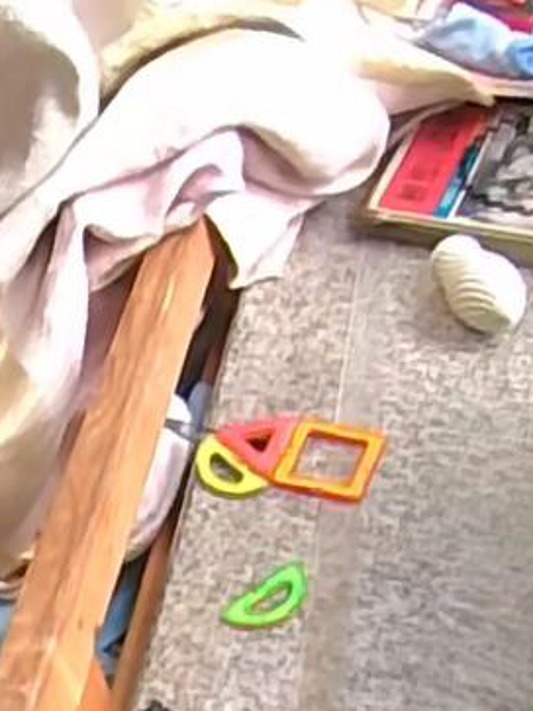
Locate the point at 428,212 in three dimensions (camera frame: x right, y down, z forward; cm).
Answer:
(11.9, -10.4, 88.0)

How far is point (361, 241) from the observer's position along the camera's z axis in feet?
2.884

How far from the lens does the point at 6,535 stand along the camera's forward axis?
0.710 m

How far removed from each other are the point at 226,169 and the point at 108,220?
0.076 metres

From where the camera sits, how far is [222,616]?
24.94 inches

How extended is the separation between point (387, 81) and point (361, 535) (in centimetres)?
34.2

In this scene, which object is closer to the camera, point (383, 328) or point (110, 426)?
point (110, 426)

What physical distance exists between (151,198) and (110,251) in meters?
0.041

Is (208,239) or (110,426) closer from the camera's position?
(110,426)

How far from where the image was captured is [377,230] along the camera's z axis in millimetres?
879

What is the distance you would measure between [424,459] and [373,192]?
0.823ft

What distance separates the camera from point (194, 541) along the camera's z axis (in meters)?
0.679

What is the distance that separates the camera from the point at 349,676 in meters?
0.598

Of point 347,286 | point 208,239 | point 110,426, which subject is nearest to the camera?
point 110,426

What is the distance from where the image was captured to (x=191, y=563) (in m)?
0.665

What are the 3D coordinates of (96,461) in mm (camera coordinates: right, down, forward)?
(-84, 53, 594)

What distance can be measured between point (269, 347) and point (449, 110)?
269 millimetres

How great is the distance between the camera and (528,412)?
735 millimetres

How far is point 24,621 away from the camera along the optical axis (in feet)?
1.695

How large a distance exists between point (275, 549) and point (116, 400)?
0.429ft

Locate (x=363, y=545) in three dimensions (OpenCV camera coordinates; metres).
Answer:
(0.055, 0.107, 0.664)

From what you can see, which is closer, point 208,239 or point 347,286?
point 208,239

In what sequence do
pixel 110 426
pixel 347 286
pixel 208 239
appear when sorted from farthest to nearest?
pixel 347 286, pixel 208 239, pixel 110 426
